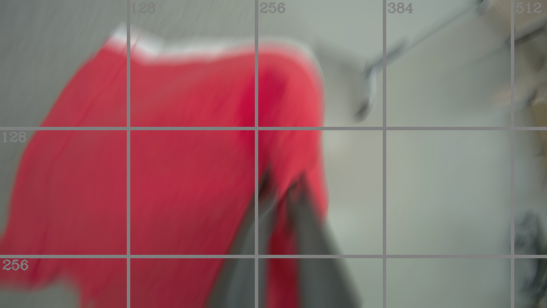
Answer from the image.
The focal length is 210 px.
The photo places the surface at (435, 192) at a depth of 106.3 cm.
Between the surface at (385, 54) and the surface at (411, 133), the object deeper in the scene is the surface at (411, 133).
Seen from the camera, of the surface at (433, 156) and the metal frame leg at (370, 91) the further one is the surface at (433, 156).
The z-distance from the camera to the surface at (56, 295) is 13.7 cm.
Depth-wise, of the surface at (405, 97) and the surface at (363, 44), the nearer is the surface at (363, 44).
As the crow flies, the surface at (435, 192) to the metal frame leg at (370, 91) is 63.3 cm.
